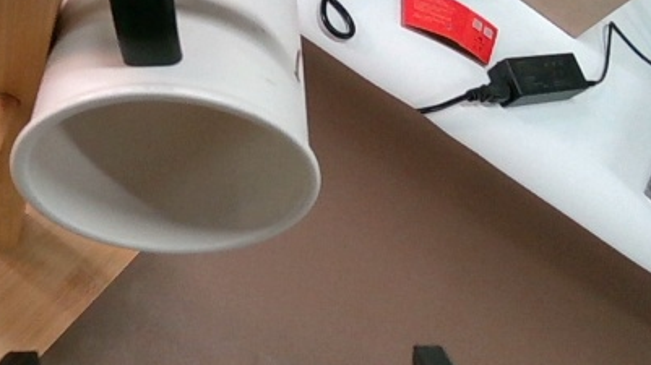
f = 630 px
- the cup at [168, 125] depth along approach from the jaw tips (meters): 0.076
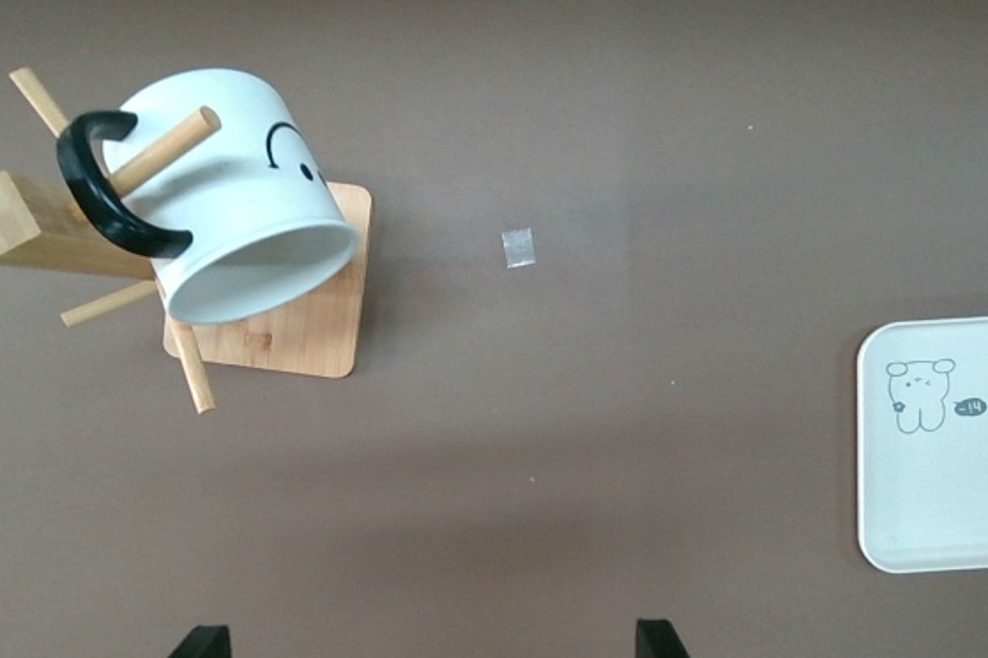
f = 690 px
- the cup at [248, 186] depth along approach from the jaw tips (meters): 0.137
